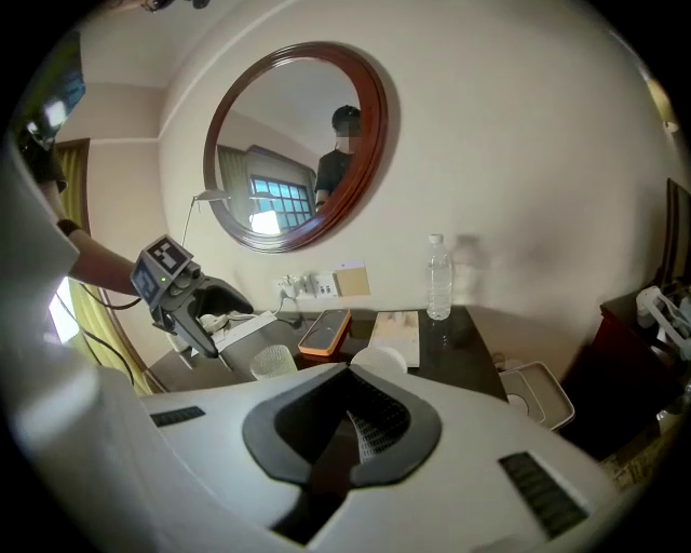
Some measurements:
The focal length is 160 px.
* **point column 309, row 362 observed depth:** 0.37 m
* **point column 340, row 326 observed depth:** 0.45 m
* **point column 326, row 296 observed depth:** 0.57 m
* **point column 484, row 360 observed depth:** 0.25 m
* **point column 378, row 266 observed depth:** 0.47 m
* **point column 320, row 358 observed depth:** 0.37 m
